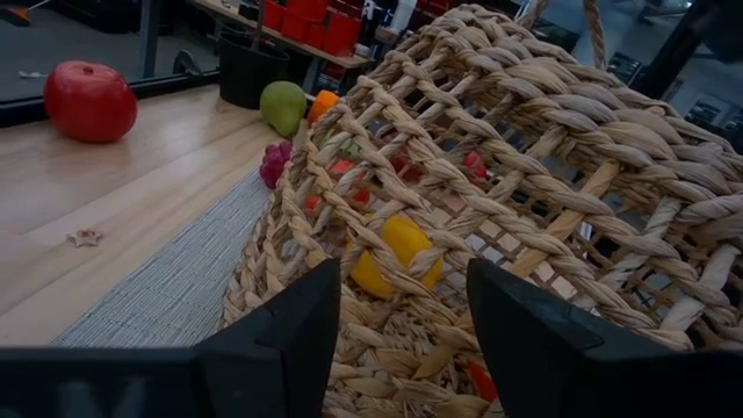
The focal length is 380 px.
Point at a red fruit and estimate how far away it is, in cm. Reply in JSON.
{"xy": [88, 96], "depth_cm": 37.2}
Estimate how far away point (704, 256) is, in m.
0.12
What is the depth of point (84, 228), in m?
0.30
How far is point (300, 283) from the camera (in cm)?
8.7
